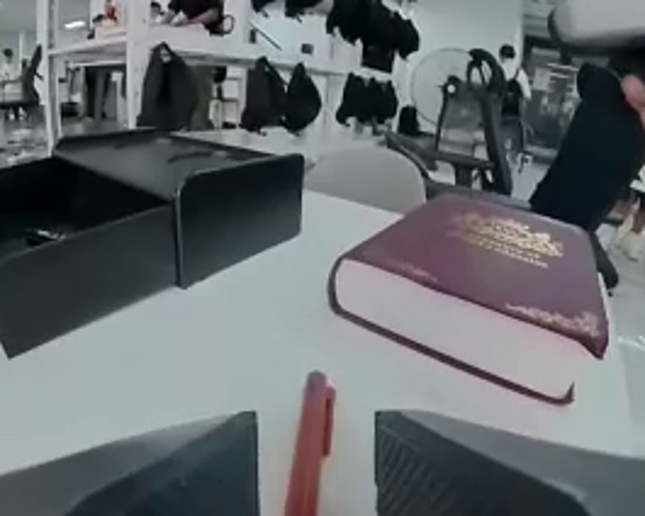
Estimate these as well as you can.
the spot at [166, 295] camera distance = 0.23 meters
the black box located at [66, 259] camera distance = 0.17 meters
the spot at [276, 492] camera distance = 0.13 meters
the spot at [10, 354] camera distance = 0.16 meters
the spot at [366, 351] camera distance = 0.21 meters
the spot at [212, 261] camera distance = 0.26 meters
